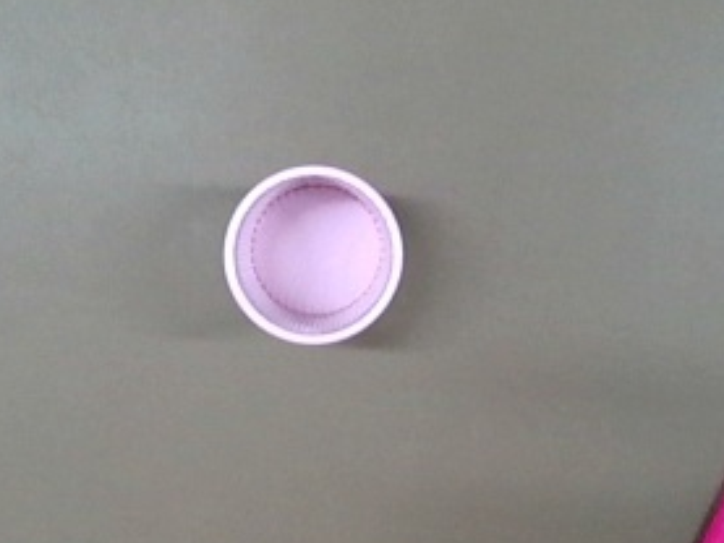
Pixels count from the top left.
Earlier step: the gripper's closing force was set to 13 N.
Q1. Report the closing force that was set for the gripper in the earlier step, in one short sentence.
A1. The gripper's closing force was set to 13 N.

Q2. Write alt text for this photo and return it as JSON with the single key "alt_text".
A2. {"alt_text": "A round pale pink container with a white rim, seen from above on a plain grey surface."}

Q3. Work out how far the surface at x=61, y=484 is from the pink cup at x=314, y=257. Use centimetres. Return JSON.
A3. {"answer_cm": 21.4}

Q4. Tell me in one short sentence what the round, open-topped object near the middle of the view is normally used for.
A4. It looks like a small cup or container, normally used for holding things.

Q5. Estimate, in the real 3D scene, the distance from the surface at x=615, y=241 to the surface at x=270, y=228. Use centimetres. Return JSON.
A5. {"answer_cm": 20.6}

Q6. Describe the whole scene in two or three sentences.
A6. A round, pale pink container with a whitish rim sits on a plain grey surface, seen from above with its open side facing the camera. Soft shadows fall on either side of it. A bit of something bright pink with a dark edge pokes into the bottom right corner.

